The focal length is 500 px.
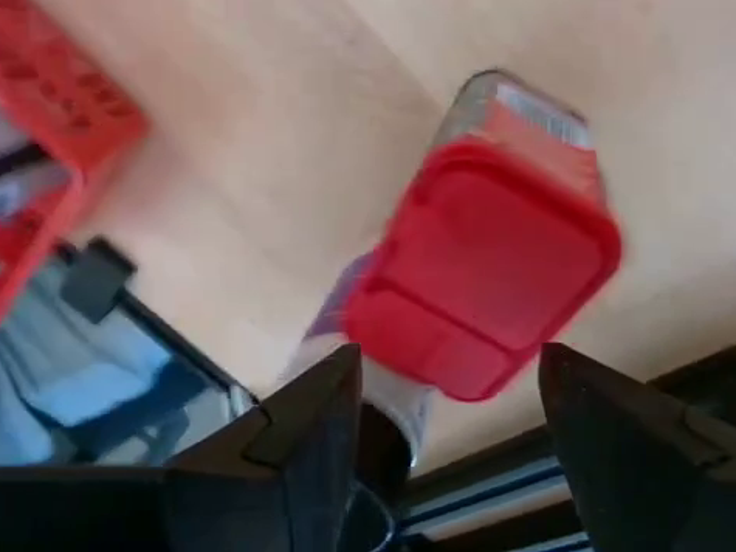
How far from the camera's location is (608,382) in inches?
3.18

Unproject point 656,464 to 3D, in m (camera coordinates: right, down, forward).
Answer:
(0.038, 0.025, 0.063)

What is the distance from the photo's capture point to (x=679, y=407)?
70 mm

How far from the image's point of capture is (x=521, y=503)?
0.262 meters

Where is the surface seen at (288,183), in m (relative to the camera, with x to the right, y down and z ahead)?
(-0.032, -0.038, 0.208)

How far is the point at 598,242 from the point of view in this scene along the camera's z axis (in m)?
0.099

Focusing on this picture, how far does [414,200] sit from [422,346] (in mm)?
39

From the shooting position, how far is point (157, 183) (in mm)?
229

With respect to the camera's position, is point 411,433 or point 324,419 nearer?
point 324,419

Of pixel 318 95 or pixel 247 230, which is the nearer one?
pixel 318 95

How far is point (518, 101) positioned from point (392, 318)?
7.3 cm

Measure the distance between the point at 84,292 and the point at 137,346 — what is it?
40mm

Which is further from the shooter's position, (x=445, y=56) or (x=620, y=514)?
(x=445, y=56)

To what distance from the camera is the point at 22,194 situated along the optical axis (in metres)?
0.169

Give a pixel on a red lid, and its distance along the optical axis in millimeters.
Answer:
(490, 259), 107 millimeters

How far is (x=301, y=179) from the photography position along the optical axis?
0.205 meters

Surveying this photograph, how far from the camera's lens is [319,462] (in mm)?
73

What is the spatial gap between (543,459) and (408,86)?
182 mm
